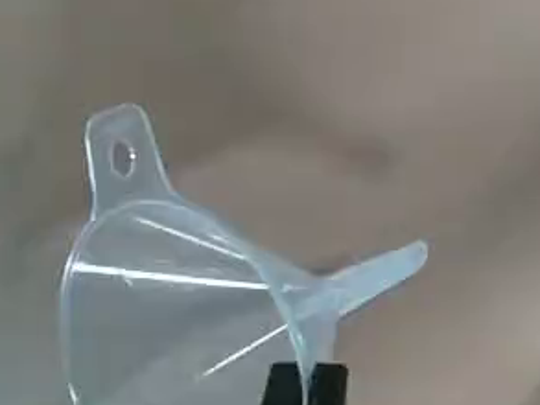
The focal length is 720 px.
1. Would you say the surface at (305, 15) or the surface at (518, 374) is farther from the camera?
surface at (518, 374)
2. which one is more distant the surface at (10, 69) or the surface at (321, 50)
surface at (321, 50)
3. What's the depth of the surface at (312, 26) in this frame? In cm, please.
23.0
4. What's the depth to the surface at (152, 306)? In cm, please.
22.8
